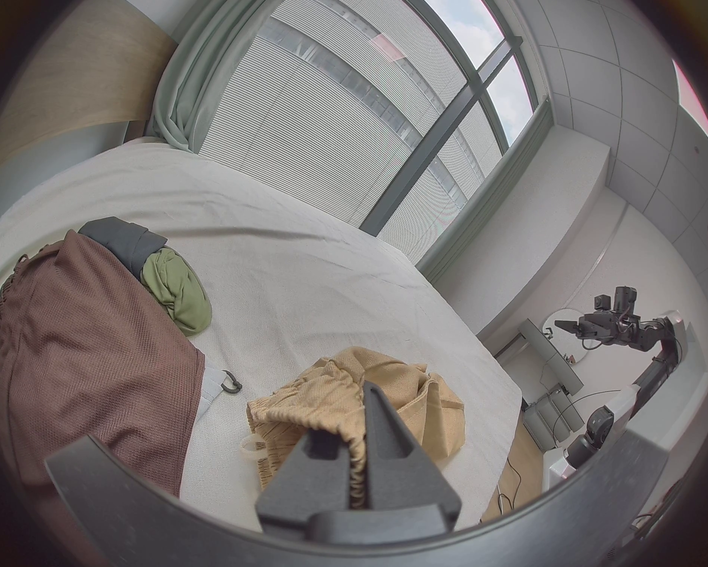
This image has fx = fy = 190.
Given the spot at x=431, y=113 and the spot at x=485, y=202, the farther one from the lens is the spot at x=485, y=202.
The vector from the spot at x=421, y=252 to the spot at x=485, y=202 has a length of 0.9 m.
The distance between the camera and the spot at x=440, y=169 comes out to 1.4 m.
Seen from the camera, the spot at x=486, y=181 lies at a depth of 1.5 m.
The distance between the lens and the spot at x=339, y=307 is 0.5 m.
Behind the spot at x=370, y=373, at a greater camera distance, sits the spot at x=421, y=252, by 1.8 m.
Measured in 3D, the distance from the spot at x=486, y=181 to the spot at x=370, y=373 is 2.2 m.
